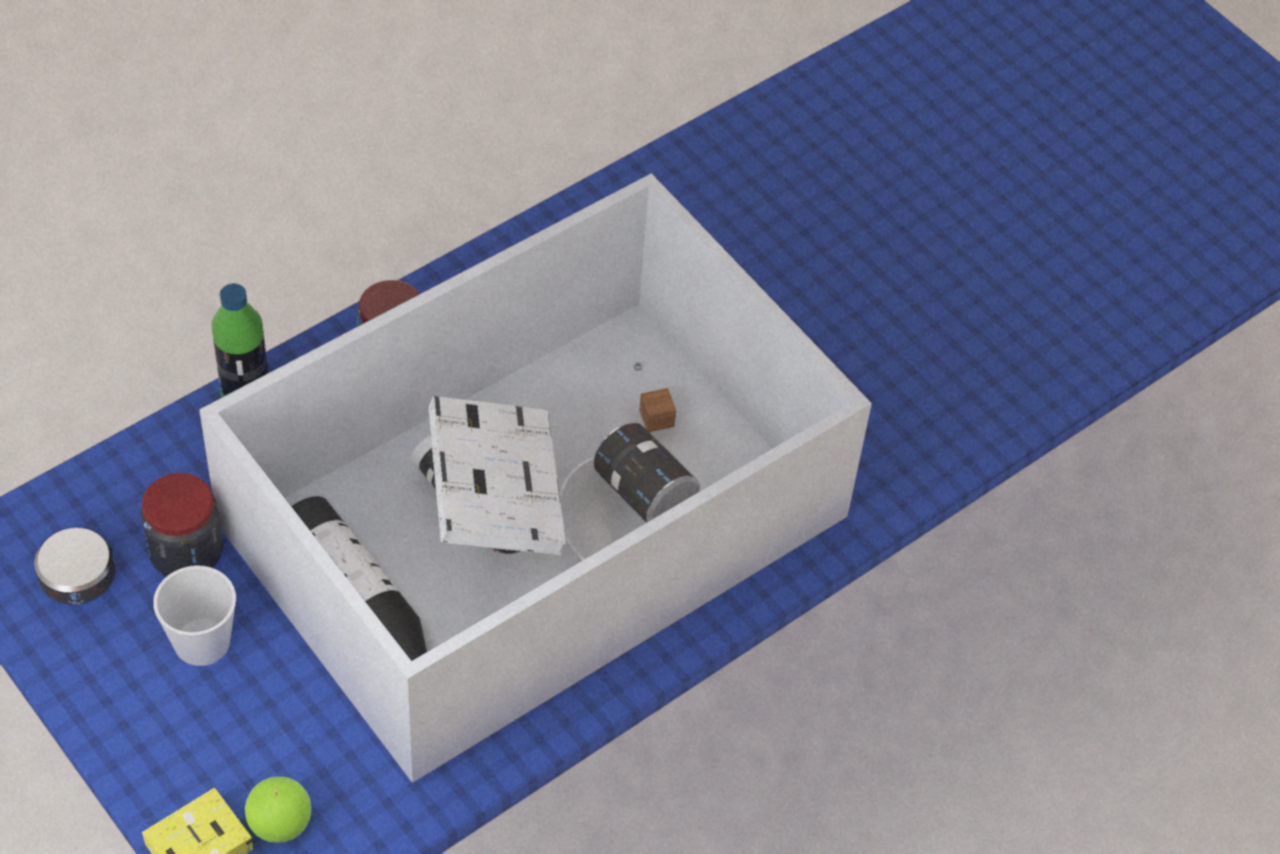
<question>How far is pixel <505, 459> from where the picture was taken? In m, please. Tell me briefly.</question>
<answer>About 2.66 metres from the camera.</answer>
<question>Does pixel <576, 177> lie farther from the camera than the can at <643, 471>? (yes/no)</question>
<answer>Yes.</answer>
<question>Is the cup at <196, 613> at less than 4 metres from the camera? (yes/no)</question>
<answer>Yes.</answer>
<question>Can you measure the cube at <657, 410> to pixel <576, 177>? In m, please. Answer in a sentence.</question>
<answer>I'd say 1.14 metres.</answer>
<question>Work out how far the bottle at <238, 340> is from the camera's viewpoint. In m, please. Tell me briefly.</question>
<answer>Roughly 2.80 metres from the viewpoint.</answer>
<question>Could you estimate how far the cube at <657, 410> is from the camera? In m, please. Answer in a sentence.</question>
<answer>That's 2.89 metres.</answer>
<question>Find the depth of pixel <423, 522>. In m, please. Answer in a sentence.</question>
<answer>The depth is 2.82 metres.</answer>
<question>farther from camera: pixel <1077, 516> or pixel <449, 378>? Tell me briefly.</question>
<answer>Pixel <1077, 516>, I'd say.</answer>
